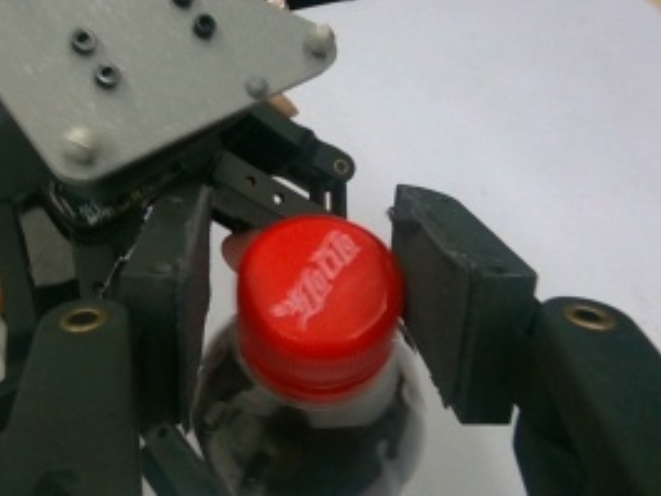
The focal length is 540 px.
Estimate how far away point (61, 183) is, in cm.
13.8
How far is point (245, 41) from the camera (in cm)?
10.4
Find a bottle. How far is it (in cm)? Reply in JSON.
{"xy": [308, 407], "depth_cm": 10.9}
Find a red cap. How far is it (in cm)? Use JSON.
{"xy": [318, 300], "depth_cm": 10.0}
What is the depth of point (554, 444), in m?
0.067
